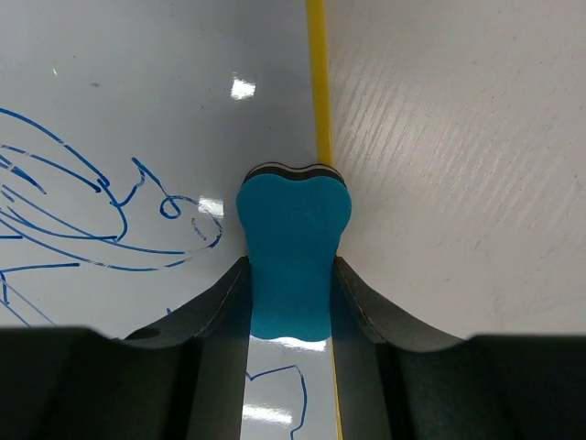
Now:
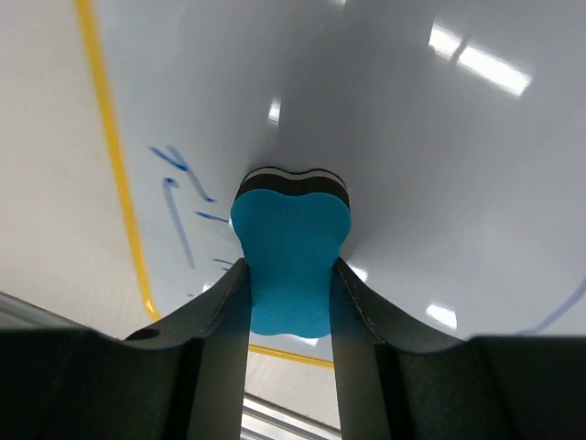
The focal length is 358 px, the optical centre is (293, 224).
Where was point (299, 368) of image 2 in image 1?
out of view
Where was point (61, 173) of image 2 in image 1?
out of view
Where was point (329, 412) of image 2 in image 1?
out of view
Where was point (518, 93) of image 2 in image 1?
hidden
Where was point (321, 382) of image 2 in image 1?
out of view
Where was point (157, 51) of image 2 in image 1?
out of view
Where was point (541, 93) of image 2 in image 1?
hidden
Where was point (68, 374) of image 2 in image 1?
on the gripper
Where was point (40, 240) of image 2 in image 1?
out of view
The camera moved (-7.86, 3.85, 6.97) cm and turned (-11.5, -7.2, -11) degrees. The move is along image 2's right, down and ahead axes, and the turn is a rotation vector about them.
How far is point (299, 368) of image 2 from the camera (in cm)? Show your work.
In image 1: out of view, so can't triangulate
Depth by eye ≈ 20.3 cm
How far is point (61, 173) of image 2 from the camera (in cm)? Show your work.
In image 1: out of view, so can't triangulate
Depth by eye ≈ 15.2 cm
